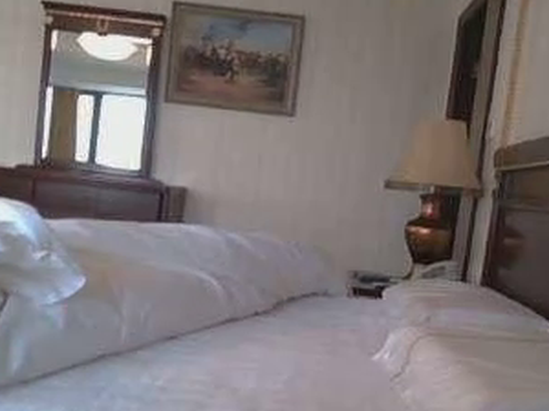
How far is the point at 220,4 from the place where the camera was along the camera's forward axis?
441.1cm

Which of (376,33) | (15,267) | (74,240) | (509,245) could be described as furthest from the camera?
(376,33)

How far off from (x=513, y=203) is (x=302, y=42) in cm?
228.3

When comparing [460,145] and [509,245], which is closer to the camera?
[509,245]

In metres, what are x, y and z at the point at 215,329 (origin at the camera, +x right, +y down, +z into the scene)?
(-0.144, 0.307, 1.750)

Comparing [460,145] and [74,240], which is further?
[460,145]

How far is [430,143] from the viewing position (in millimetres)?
3019

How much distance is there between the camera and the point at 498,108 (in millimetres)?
2965

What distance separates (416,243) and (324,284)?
32.78 inches

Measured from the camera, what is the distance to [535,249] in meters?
2.109

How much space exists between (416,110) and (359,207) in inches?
26.54

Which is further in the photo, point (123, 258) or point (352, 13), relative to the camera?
point (352, 13)

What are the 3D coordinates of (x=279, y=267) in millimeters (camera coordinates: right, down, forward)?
(16, 181, 2064)

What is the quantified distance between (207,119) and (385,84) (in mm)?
1089

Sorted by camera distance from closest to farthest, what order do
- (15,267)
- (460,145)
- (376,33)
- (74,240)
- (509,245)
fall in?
(15,267) < (74,240) < (509,245) < (460,145) < (376,33)

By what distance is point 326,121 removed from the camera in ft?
14.378

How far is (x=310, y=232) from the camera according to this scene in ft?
14.393

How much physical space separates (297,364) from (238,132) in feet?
10.068

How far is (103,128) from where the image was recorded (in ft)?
14.628

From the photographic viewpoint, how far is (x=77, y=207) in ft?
13.209

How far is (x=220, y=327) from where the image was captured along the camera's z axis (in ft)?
5.853

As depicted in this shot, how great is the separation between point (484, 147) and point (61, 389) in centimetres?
244.9

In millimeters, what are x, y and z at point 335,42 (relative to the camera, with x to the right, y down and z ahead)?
(374, -966, 4369)
